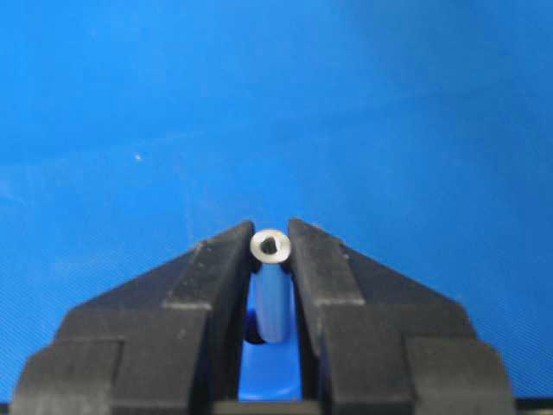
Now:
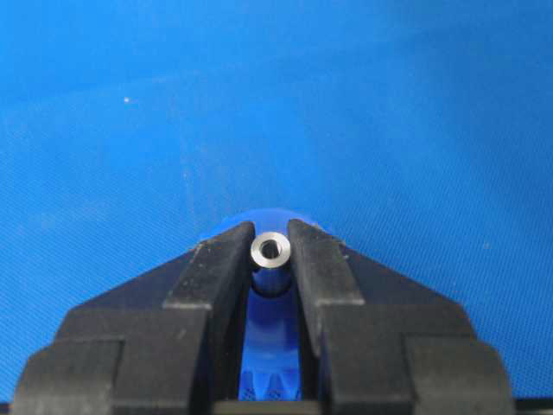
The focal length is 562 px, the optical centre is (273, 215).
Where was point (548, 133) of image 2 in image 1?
[529, 185]
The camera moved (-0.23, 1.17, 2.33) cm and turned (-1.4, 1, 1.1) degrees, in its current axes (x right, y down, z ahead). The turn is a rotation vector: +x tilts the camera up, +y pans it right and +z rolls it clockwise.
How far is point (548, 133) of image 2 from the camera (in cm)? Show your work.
Match in image 1: (529, 185)
Lens distortion: small
Corrected for the turn = (529, 185) rotated by (1.4, -1, -1.1) degrees = (517, 167)
Disparity in y = 167 - 133 = 34 px
Pixels from centre = 167 - 215 = -48 px
Depth = (focal length · move down - pixels from centre · move ahead) / disparity = (562 · 1.17 - (-48) · 2.33) / 34 = (657.54 - (-111.84)) / 34 = 769.38 / 34 = 22.6 cm
